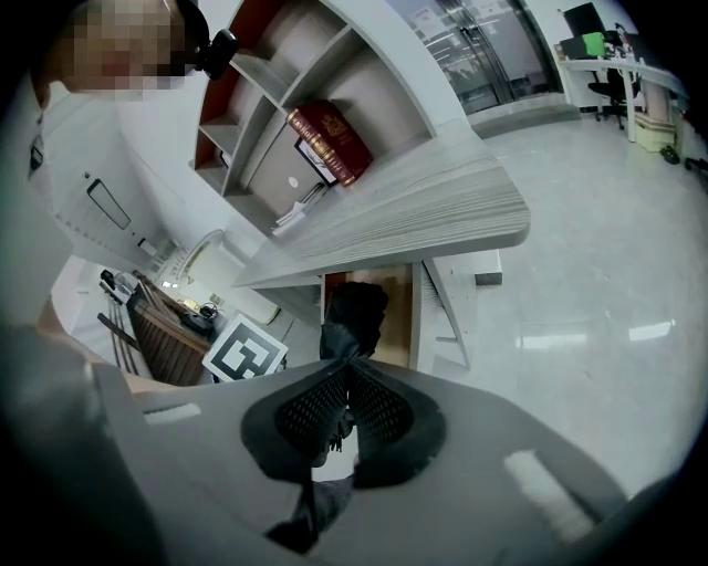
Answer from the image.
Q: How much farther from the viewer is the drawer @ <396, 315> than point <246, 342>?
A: The range offset of the drawer @ <396, 315> beyond point <246, 342> is 87 mm.
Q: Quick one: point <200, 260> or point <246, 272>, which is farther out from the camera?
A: Comparing point <200, 260> and point <246, 272>, the more distant object is point <200, 260>.
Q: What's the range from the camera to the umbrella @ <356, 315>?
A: The camera depth at the umbrella @ <356, 315> is 229 mm.
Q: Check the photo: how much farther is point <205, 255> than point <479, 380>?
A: The difference in camera distance, point <205, 255> minus point <479, 380>, is 393 mm.
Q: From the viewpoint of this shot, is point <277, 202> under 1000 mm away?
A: yep
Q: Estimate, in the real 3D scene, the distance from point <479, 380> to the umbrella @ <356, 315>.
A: Straight-line distance, point <479, 380> to the umbrella @ <356, 315>: 726 mm.
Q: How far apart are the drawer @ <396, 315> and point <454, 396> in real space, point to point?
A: From the drawer @ <396, 315> to point <454, 396> it is 194 mm.
